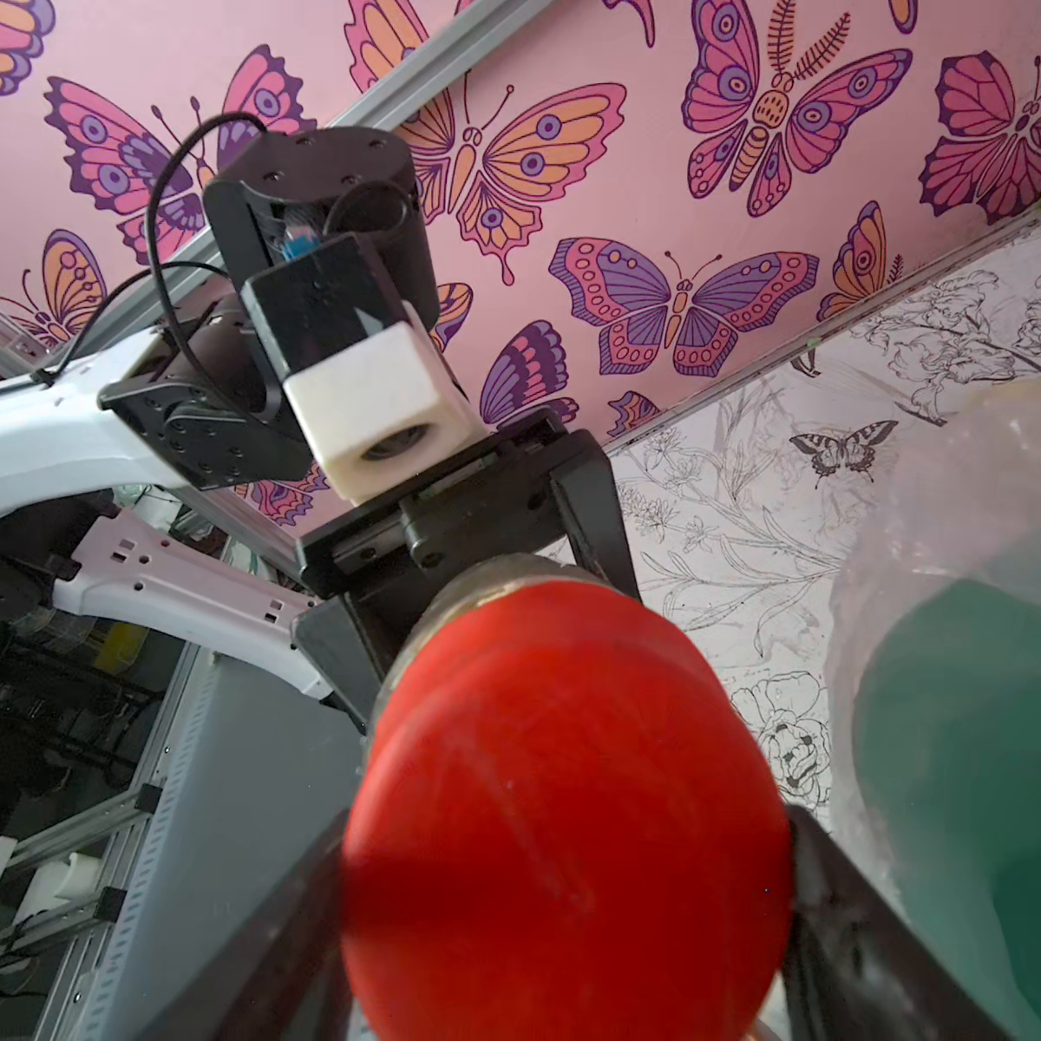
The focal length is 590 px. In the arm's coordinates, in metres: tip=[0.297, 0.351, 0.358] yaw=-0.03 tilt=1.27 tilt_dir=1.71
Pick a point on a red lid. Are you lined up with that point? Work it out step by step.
Red lid: at (562, 812)
Spot straight below the gripper: (572, 844)
Offset right in the picture ≈ 0.010 m
Offset up in the picture ≈ -0.003 m
Picture right, in the arm's axes = (cos(yaw), sin(yaw)) = (cos(-0.03), sin(-0.03)) = (1.000, -0.030)
Picture up, in the arm's axes = (-sin(yaw), cos(yaw)) = (0.030, 1.000)
Move = offset right · picture right + offset up · picture up = 0.010 · (1.000, -0.030) + (-0.003) · (0.030, 1.000) = (0.010, -0.003) m
Target = tip + move = (0.297, 0.351) + (0.010, -0.003) = (0.307, 0.348) m
Length of the move = √(0.010² + (-0.003)²) = 0.010 m
Lined up (within 0.02 m)? 0.010 < 0.02, so yes
